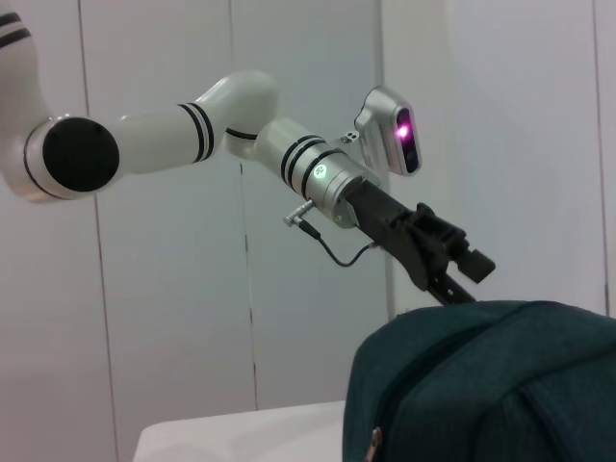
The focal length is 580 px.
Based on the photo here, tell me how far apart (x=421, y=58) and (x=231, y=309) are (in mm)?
786

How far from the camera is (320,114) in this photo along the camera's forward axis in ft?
4.942

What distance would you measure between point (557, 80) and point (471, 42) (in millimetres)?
247

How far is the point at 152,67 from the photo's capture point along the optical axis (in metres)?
1.481

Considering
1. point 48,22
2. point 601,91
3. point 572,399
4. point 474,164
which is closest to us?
point 572,399

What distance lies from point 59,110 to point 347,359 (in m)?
0.980

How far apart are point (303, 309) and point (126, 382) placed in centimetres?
50.5

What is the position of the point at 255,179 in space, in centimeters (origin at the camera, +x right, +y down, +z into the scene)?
(-15.4, -14.0, 151.2)

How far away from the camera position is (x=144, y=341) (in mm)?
1539

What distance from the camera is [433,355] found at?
327 millimetres

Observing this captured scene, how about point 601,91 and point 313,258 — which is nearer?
point 601,91

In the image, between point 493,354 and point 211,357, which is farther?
point 211,357

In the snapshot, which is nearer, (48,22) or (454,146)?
(454,146)

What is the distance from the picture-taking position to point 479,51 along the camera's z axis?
96.0 centimetres

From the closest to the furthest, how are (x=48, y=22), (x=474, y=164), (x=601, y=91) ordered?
1. (x=601, y=91)
2. (x=474, y=164)
3. (x=48, y=22)

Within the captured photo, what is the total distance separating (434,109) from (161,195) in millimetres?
738

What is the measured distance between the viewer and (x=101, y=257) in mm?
1514

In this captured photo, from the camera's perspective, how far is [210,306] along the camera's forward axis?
1.535 meters

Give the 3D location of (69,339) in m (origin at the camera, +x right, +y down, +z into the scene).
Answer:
(-0.637, 0.277, 1.531)

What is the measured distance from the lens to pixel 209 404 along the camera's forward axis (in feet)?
5.125

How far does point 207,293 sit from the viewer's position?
5.025 ft

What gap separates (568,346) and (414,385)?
0.082 metres

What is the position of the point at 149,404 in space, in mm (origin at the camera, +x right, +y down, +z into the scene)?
(-437, 455, 1557)
